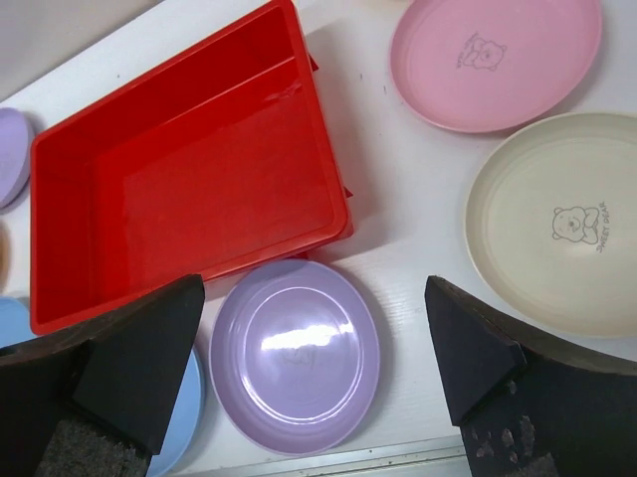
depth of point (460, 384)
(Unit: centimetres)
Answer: 11.0
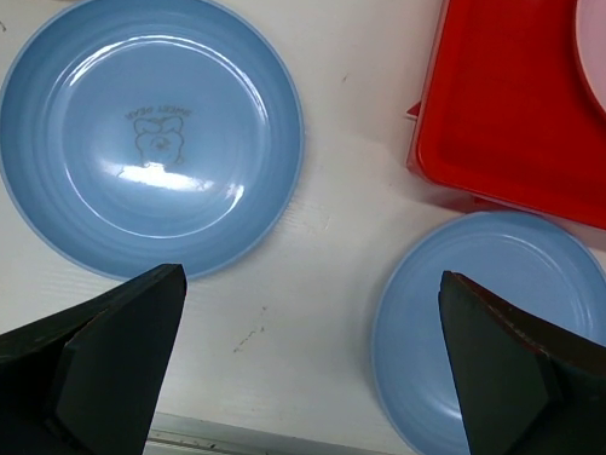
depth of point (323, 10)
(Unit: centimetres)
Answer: 35.7
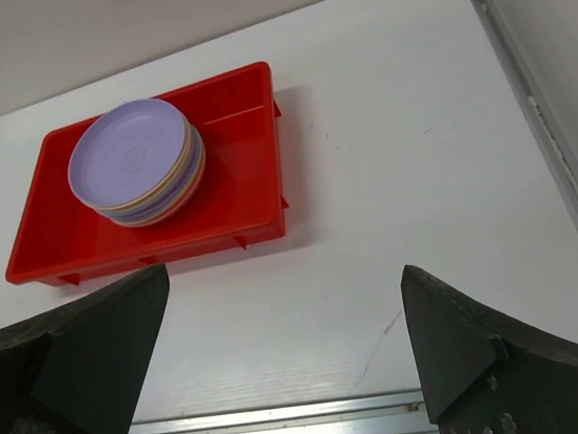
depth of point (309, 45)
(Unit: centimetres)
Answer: 74.0
